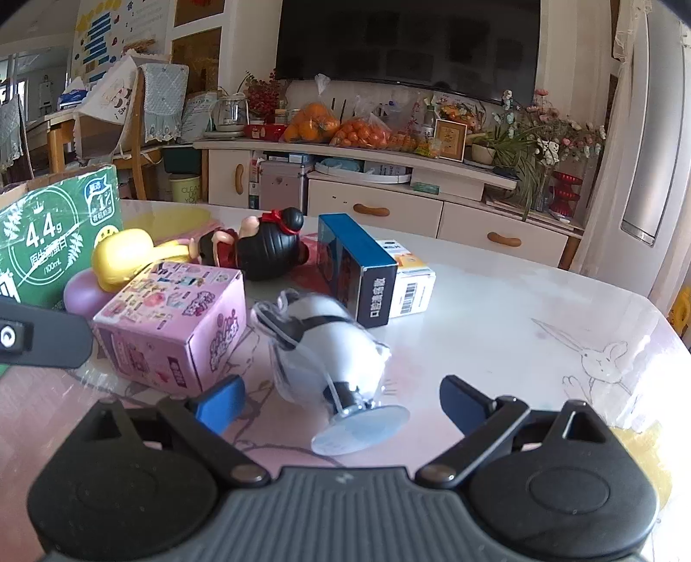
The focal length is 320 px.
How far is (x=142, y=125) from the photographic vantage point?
1.063 meters

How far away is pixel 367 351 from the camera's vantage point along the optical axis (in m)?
0.131

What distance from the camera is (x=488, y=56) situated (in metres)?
0.898

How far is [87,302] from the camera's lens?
0.164 metres

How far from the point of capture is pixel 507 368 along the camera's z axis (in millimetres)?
187

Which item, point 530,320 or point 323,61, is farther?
point 323,61

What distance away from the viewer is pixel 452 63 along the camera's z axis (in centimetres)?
95.9

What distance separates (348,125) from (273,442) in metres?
1.129

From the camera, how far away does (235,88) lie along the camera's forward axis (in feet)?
4.106

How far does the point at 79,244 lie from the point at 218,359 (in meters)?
0.174

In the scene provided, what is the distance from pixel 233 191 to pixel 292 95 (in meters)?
0.517

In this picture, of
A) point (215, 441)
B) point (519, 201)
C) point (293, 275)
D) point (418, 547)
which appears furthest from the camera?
point (519, 201)

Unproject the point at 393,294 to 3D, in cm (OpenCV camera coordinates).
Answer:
(3.1, -0.5, 20.2)

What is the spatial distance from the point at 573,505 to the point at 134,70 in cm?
167.3

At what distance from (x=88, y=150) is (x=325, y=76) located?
3.908 ft

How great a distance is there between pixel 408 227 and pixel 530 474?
113.9cm

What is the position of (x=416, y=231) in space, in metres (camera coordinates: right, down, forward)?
(0.262, -0.256, 1.127)

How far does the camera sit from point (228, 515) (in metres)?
0.043

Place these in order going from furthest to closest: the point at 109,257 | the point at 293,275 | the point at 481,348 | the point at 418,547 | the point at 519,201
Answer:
the point at 519,201 → the point at 293,275 → the point at 481,348 → the point at 109,257 → the point at 418,547

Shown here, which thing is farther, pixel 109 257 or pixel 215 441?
pixel 109 257

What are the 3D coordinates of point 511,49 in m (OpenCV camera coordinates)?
(0.662, -1.003, 0.850)

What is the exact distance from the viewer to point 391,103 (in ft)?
3.567

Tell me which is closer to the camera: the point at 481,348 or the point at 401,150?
the point at 481,348
